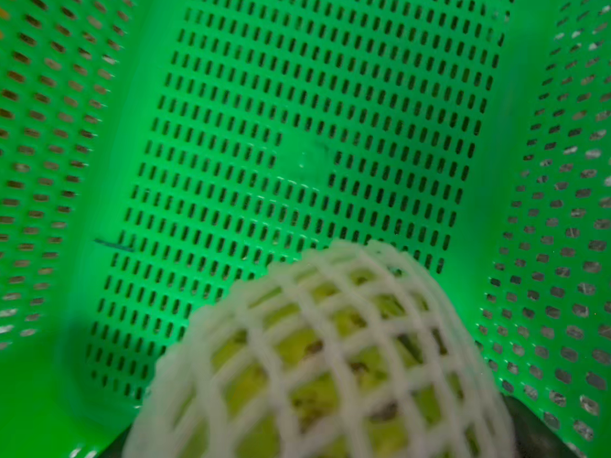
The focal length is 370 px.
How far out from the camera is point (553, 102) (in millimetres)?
170

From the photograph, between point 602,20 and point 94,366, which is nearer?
point 602,20

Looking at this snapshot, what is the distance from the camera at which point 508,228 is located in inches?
7.11

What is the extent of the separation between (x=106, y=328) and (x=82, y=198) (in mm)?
63

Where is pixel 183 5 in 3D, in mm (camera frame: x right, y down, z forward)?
(-63, -110, 193)

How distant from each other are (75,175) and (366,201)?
0.14 meters

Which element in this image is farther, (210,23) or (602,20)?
(210,23)

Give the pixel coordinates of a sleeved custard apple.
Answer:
(319, 385)

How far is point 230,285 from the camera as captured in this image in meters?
0.19

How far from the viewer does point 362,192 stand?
0.617ft

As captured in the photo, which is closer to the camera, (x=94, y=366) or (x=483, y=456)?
(x=483, y=456)

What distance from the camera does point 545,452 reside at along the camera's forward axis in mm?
72

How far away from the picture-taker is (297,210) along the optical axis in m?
0.19

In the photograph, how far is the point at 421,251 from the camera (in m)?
0.19

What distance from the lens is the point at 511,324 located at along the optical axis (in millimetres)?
171

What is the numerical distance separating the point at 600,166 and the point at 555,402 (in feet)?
0.29

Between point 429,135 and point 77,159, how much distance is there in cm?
17.1

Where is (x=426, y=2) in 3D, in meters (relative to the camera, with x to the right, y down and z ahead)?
(0.064, -0.110, 0.185)
